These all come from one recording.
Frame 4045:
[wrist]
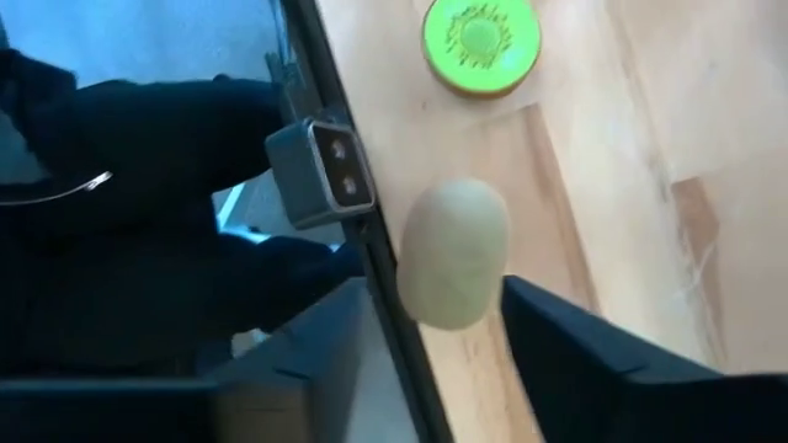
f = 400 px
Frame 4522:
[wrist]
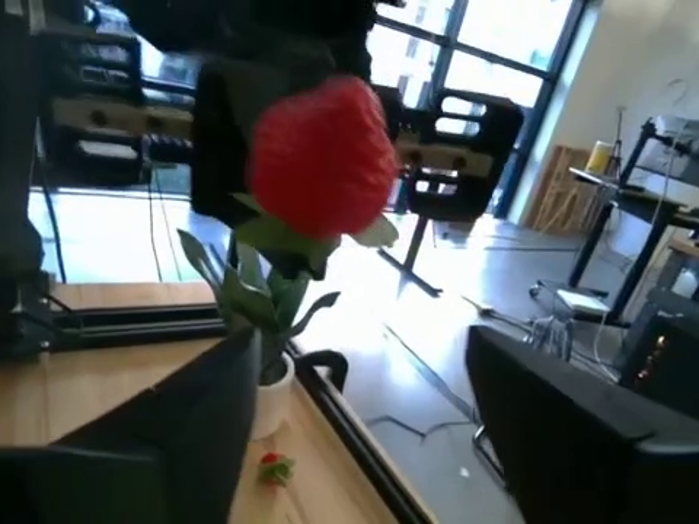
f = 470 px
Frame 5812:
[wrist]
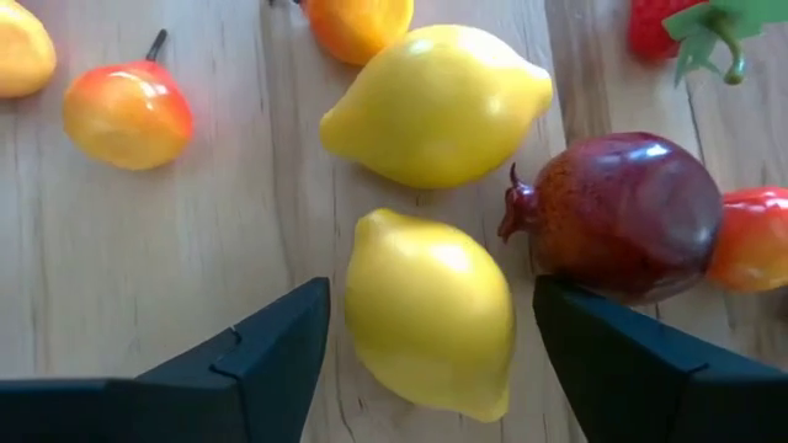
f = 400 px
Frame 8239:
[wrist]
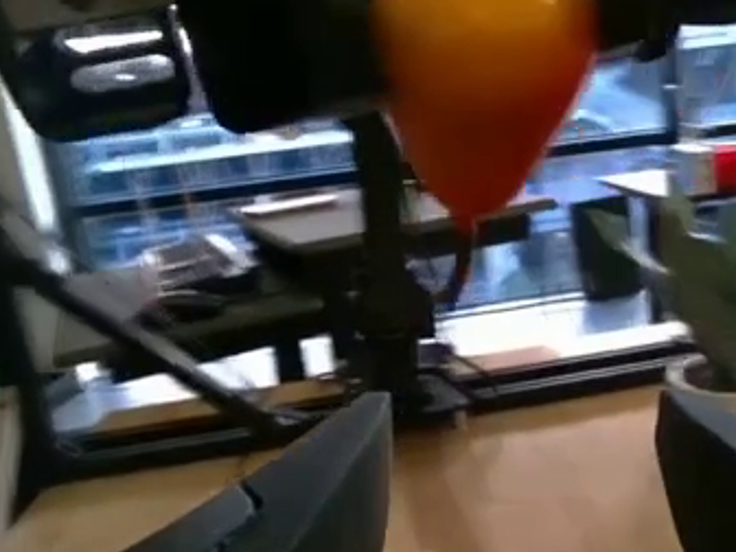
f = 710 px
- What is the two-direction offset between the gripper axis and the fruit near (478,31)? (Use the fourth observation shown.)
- Left 9 millimeters and up 55 millimeters
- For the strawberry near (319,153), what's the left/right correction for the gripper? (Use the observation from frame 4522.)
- Left 12 millimeters
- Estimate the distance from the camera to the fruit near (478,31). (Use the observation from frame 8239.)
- Approximately 80 millimeters
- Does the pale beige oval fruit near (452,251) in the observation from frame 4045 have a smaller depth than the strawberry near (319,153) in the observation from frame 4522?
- No
